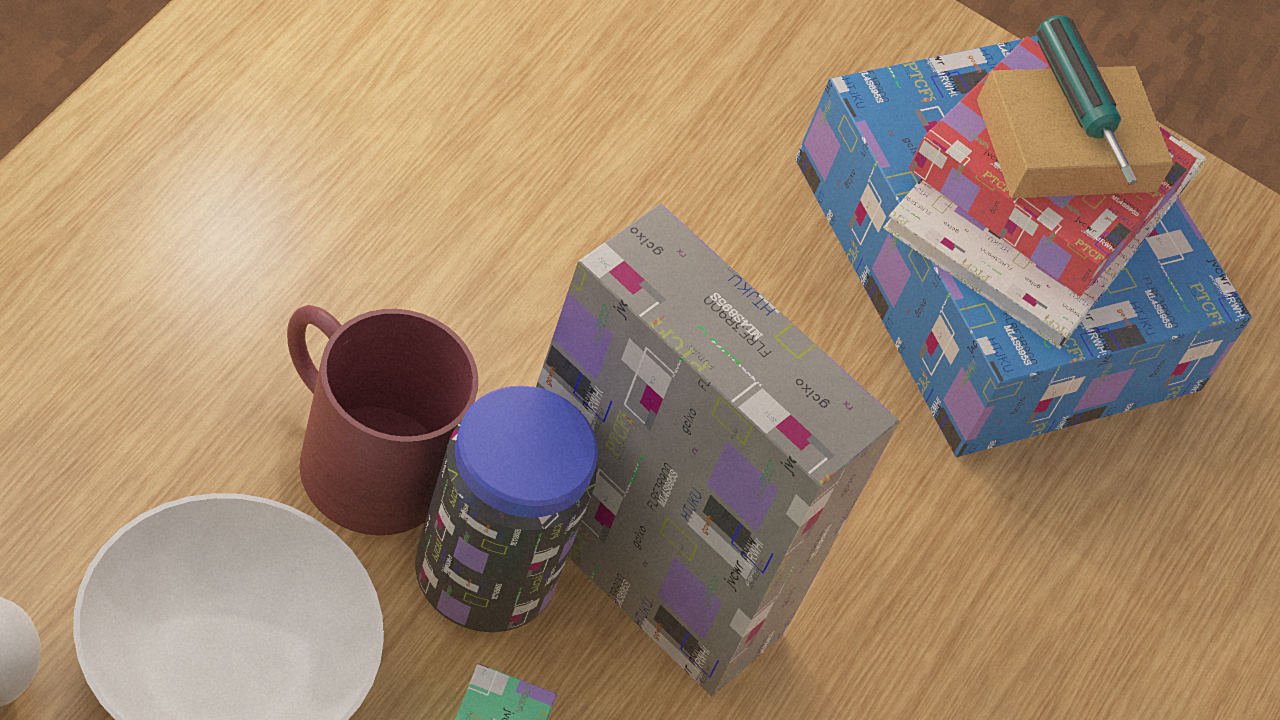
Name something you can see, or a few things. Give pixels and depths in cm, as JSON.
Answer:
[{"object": "screwdriver", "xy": [1082, 84], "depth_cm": 151.3}, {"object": "box", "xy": [1057, 141], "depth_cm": 151.3}]

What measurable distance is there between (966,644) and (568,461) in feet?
0.924

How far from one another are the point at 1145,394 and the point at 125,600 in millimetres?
606

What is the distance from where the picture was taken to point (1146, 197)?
1.541 metres

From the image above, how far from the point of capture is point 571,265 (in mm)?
1582

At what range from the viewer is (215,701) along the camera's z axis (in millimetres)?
1375

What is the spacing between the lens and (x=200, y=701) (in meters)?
1.373

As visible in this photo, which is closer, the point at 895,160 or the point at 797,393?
the point at 797,393

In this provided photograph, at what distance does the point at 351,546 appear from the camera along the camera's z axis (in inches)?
56.96

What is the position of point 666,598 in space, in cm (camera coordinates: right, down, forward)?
(1.4, 12.4, 142.1)

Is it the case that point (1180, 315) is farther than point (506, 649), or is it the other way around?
point (1180, 315)

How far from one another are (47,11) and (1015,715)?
1.458 meters

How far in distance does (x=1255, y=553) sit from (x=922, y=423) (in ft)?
0.676

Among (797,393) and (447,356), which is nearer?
(797,393)

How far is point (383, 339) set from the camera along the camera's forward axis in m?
1.439

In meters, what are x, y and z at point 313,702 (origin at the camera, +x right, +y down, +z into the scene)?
(-0.165, 0.173, 1.379)

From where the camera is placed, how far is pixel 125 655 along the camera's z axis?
1.373 meters

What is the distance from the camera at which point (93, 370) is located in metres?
1.473
